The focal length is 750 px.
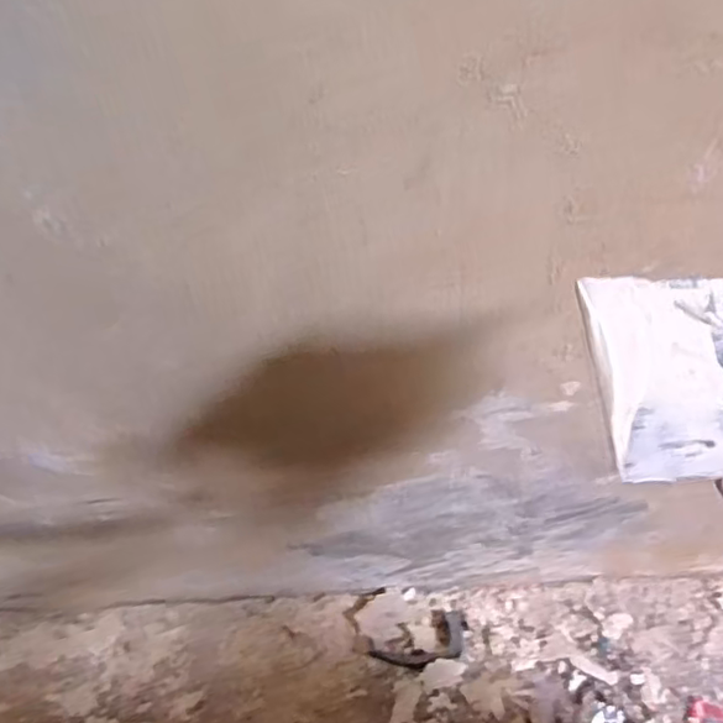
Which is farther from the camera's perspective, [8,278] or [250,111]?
[8,278]

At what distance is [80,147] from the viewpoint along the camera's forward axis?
324mm

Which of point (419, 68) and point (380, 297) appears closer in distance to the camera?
point (419, 68)

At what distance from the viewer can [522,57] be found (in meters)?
0.29

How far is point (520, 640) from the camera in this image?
2.231ft

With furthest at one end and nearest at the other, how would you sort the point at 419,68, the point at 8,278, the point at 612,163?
the point at 8,278 > the point at 612,163 > the point at 419,68

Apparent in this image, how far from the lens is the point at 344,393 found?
45.7 cm

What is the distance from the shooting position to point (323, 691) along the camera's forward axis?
0.68 m

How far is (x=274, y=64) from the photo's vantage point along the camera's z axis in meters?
0.29

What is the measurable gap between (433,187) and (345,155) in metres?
0.04

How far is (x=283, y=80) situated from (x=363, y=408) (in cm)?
22.2

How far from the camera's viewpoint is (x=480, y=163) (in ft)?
1.08

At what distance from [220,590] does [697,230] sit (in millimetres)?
569

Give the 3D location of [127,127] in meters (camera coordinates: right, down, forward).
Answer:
(-0.094, -0.093, 0.316)

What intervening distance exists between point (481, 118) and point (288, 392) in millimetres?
207

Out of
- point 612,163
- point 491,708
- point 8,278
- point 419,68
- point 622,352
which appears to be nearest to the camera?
point 622,352

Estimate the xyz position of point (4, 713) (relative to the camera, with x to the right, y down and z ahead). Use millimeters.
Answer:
(-344, 340, 707)

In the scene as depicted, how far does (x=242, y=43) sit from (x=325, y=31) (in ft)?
0.10

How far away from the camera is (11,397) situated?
454mm

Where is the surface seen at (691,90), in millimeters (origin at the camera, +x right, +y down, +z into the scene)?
(131, -106, 302)

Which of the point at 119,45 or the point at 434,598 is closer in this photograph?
the point at 119,45

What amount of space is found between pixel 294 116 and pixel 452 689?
0.55 m

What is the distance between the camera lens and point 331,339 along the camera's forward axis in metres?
0.42
